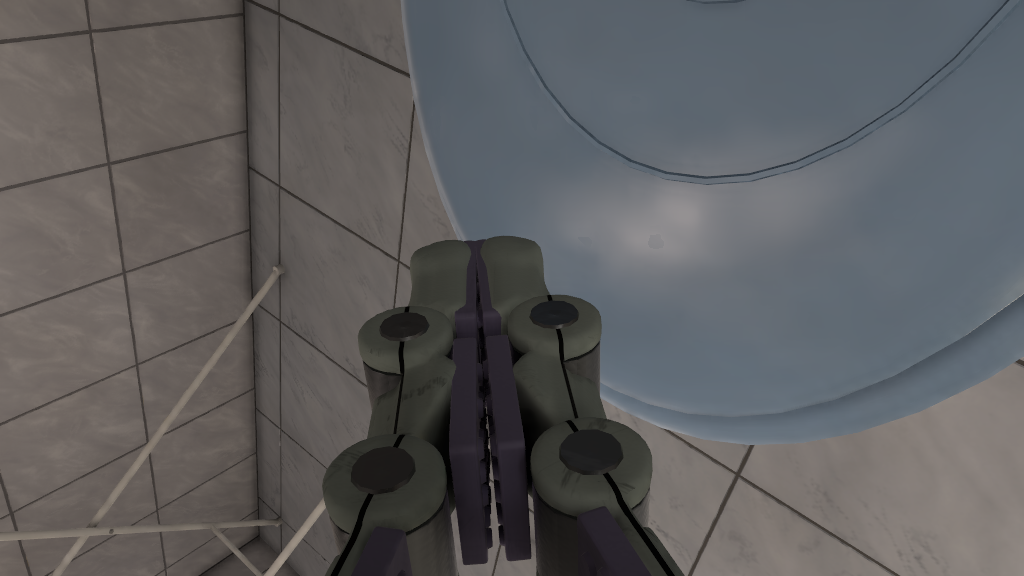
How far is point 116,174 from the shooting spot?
1197 millimetres

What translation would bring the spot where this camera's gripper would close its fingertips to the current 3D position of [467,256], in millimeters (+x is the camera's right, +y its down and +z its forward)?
(-3, -14, 1)

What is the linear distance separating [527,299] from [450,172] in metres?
0.307

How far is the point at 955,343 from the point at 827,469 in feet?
2.002

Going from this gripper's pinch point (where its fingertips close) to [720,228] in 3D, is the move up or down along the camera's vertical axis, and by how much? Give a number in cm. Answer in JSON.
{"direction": "up", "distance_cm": 3.4}

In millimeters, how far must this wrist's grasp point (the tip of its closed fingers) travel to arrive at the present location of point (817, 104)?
205

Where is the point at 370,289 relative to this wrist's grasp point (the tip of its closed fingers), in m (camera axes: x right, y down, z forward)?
(-0.233, -0.006, 1.150)

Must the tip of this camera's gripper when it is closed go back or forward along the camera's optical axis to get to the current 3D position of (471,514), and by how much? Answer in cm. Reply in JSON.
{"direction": "back", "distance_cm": 3.7}

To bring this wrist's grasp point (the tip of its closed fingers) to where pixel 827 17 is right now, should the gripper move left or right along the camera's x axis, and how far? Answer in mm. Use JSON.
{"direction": "right", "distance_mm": 119}

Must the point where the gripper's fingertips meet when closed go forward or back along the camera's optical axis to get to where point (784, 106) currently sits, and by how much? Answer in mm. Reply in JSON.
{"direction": "forward", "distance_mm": 155}

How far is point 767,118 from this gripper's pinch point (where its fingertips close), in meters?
0.206

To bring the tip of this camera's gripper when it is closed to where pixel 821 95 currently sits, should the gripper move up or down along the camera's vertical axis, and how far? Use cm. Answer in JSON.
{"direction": "up", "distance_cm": 8.0}

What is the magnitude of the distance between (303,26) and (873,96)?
1046 millimetres

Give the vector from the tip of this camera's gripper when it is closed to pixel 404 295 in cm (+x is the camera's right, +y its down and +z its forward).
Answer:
(-16.9, 0.4, 109.7)

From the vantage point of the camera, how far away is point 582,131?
13.97 inches

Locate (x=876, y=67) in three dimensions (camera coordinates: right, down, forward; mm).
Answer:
(129, -78, 270)

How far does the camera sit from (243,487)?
71.88 inches

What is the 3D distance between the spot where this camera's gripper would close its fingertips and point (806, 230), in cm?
21.0

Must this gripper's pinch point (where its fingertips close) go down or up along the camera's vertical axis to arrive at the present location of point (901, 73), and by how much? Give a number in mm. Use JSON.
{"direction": "up", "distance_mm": 83}

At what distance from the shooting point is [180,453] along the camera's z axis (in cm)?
160.2
